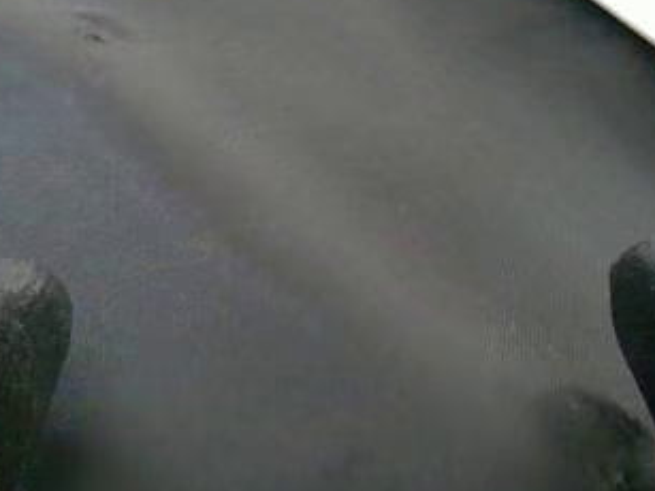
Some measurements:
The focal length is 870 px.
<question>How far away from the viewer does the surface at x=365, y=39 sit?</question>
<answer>0.171 meters</answer>
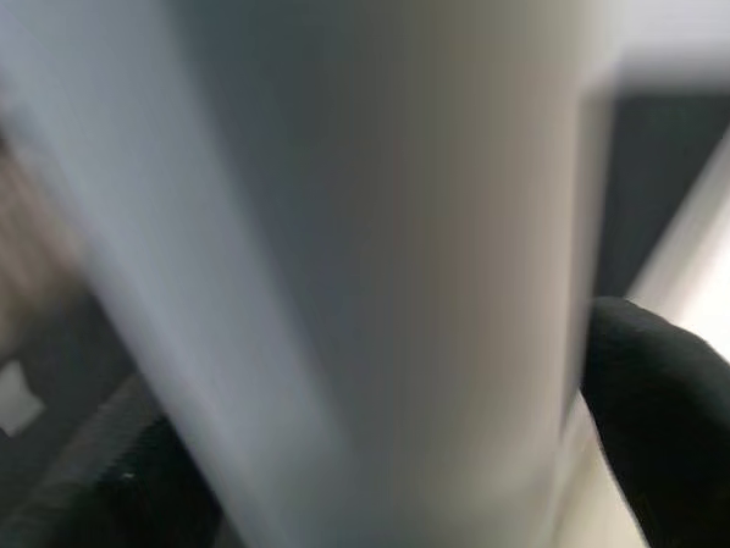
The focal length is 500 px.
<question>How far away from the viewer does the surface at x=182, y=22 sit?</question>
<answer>0.044 meters</answer>
